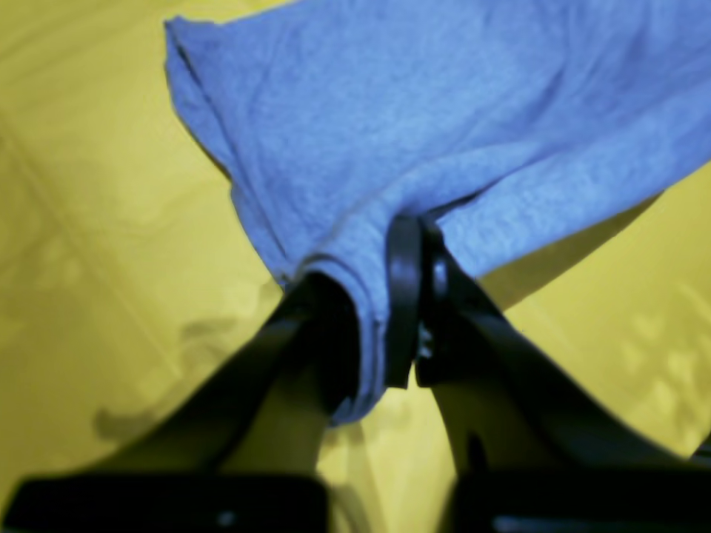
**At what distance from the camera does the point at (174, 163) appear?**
I'd say 31.0 centimeters.

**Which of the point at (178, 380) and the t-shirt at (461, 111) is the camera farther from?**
The t-shirt at (461, 111) is more distant.

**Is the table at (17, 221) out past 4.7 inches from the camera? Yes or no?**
Yes.

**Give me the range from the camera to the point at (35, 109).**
Roughly 32.0 centimeters from the viewpoint.

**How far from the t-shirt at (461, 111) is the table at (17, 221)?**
Close to 33.5 centimeters.

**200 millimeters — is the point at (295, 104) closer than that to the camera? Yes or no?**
No.

